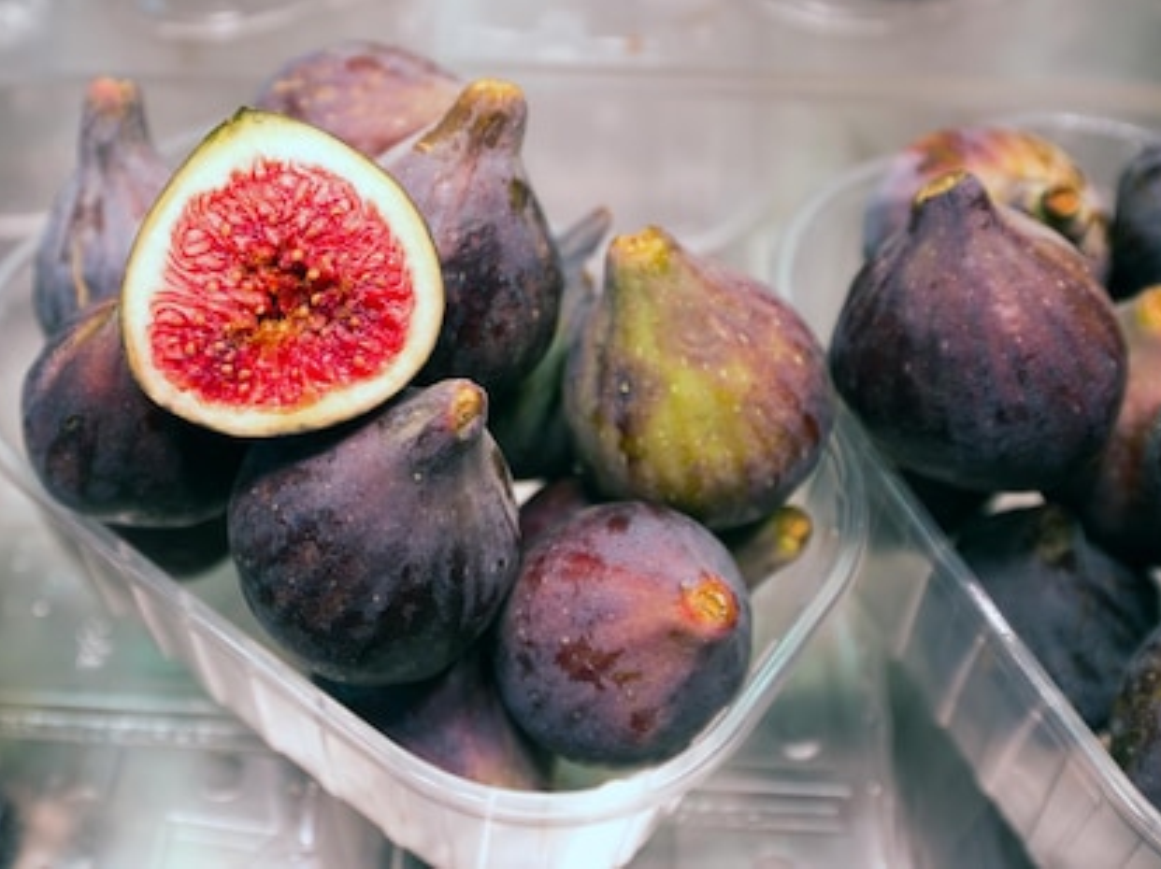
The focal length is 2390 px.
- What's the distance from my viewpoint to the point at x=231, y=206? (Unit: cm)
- 36.1 centimeters
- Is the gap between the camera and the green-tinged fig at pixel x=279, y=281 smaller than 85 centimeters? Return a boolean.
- true
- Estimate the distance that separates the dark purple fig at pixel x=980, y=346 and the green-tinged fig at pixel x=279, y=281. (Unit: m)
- 0.108 meters
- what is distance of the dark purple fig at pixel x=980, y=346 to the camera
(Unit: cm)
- 36.9 centimeters
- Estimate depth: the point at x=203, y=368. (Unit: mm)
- 353 millimeters
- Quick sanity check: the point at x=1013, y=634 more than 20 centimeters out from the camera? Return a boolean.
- true
